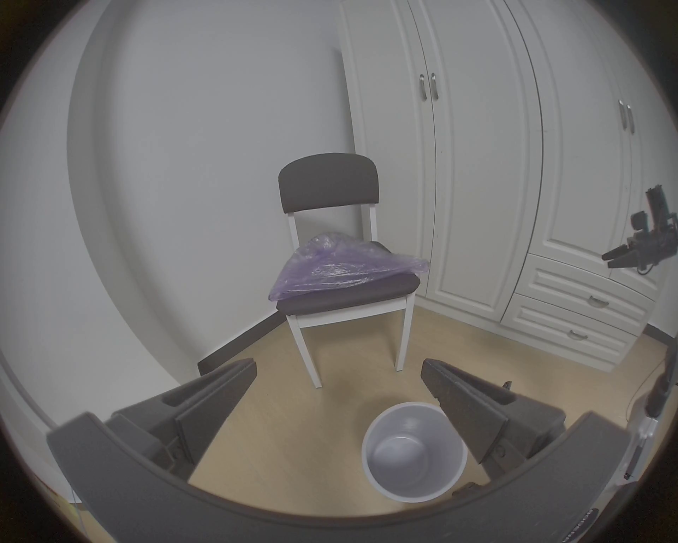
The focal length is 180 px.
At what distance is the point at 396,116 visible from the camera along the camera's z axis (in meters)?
0.604

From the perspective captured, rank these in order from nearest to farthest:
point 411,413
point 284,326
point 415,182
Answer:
1. point 411,413
2. point 415,182
3. point 284,326

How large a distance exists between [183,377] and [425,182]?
118.4cm

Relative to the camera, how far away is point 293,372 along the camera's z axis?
0.735 metres

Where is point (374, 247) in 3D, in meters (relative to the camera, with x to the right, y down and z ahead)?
(0.116, -0.077, 0.578)

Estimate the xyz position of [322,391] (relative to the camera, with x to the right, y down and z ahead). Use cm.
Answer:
(-6.2, 47.1, 64.2)

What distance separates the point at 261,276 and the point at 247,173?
0.485m

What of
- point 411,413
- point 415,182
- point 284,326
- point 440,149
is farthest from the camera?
point 284,326

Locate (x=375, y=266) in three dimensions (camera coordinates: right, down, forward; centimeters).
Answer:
(10.1, -1.7, 49.6)

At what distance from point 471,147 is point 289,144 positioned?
79.7cm

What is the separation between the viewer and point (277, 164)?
2.517ft

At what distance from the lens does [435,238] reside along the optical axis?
29.73 inches

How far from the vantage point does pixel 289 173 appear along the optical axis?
62.1 centimetres

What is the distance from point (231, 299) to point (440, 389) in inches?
34.92

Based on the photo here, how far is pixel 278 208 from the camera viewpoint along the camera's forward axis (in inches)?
33.09

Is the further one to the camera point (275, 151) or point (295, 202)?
point (275, 151)

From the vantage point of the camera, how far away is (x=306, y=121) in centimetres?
79.3

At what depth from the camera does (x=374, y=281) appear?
47.7 centimetres

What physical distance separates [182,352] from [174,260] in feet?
1.293

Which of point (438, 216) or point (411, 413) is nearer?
point (411, 413)

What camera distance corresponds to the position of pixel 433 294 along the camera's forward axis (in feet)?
2.913

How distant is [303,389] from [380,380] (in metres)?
0.312

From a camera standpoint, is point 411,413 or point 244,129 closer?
point 411,413
